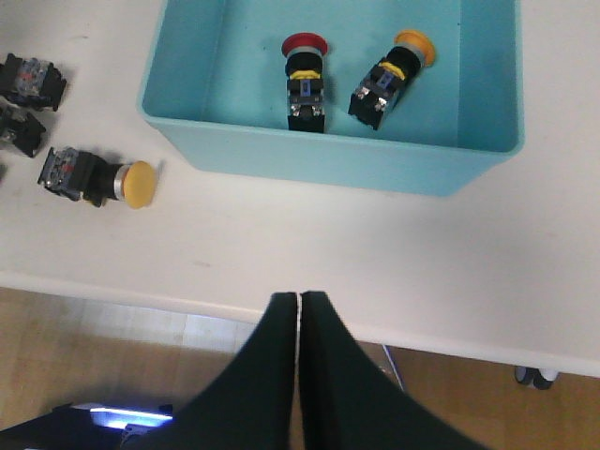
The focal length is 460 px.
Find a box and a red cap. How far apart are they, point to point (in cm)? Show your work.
Box: pixel (213, 96), depth ≈ 40.8 cm
Red cap: pixel (301, 39), depth ≈ 37.9 cm
Difference across the image ≈ 8.6 cm
Depth difference = 40.8 - 37.9 = 2.9 cm
Straight-line distance = √(difference across the image² + depth difference²) = √(8.6² + 2.9²) = 9.1 cm
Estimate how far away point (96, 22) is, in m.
0.44
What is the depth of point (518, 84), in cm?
29.3
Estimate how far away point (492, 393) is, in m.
1.06
